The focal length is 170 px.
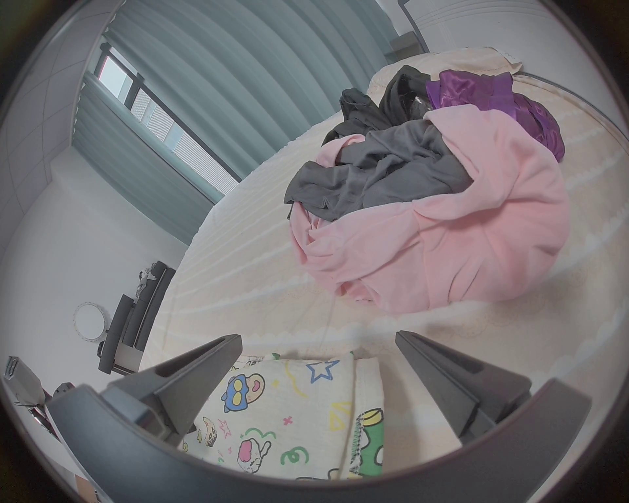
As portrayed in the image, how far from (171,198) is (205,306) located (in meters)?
2.066

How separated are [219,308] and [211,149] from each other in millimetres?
1676

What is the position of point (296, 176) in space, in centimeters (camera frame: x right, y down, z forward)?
(-2.8, -12.6, 26.8)

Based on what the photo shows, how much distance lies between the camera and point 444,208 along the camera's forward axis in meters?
0.087

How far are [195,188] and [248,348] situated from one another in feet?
6.446

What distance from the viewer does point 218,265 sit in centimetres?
45.1

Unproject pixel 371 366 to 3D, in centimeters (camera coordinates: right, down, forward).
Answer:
(4.4, 8.8, 11.1)

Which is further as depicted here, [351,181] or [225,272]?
[225,272]

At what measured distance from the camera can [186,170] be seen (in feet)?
4.547

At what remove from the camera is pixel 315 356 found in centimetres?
15.5

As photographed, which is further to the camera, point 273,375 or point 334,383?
point 273,375

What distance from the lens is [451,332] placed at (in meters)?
0.100

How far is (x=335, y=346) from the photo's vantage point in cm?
15.1

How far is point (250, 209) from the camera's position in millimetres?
561

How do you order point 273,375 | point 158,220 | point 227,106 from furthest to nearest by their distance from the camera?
1. point 158,220
2. point 227,106
3. point 273,375

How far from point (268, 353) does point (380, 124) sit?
1.166 feet

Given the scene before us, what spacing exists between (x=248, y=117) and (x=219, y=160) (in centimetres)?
57.4

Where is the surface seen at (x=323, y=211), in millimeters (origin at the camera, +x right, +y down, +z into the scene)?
(15, -58, 239)

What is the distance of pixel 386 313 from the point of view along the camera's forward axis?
14.1 cm

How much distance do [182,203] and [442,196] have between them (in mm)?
2370

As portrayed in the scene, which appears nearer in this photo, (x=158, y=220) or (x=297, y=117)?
(x=297, y=117)

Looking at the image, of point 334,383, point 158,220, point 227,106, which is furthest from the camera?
point 158,220

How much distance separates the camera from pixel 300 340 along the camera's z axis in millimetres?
175
